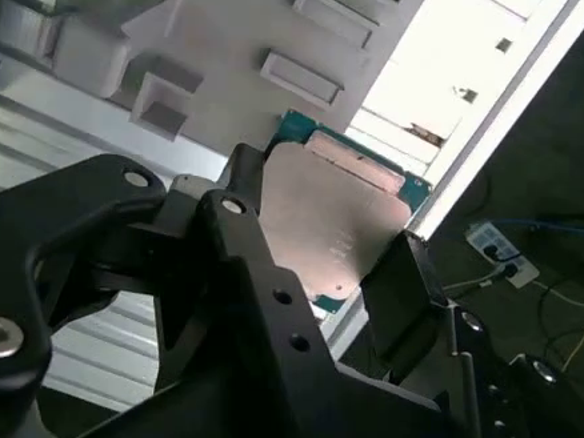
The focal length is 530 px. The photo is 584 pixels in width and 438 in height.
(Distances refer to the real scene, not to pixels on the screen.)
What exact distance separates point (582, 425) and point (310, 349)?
60mm

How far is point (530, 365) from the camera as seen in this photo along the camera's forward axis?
0.370ft

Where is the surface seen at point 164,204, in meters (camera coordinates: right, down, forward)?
(-0.027, -0.003, 0.113)

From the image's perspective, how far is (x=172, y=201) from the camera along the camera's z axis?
0.381 ft

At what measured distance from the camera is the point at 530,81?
1.227 ft

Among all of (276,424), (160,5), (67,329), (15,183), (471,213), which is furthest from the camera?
(471,213)

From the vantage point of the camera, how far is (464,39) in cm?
36.5

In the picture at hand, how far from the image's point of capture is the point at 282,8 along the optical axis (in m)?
0.353

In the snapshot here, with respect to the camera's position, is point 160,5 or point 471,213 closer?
point 160,5

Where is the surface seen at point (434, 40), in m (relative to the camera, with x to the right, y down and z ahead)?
(0.098, -0.123, 0.366)

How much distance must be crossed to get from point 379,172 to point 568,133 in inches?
49.47

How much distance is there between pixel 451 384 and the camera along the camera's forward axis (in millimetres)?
98

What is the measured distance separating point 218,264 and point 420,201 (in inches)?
2.87

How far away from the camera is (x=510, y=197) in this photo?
1308mm

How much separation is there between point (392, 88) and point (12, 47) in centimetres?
27.4

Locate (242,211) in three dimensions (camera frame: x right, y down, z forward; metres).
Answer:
(-0.011, -0.002, 0.114)

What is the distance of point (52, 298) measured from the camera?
89mm

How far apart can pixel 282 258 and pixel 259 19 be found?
0.818ft

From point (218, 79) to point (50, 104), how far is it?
133 mm

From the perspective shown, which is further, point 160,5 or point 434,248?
point 434,248

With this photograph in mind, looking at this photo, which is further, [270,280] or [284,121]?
[284,121]

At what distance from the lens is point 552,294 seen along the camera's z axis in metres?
1.447

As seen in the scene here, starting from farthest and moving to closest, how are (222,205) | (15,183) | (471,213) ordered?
1. (471,213)
2. (15,183)
3. (222,205)
